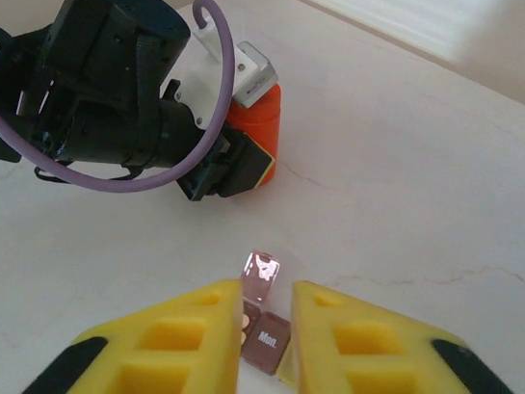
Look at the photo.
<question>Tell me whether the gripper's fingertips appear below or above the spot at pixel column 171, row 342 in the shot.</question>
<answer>Above.</answer>
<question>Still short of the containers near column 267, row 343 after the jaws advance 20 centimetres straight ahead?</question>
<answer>No.</answer>
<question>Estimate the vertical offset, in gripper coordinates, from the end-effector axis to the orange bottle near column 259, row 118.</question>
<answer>Down 4.4 centimetres.</answer>
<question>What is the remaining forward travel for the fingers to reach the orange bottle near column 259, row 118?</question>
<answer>24.9 centimetres.</answer>
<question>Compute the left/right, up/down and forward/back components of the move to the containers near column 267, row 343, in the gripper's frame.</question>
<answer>Right 0.1 centimetres / down 17.6 centimetres / forward 12.3 centimetres.</answer>
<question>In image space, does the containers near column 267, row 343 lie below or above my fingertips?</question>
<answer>Below.</answer>
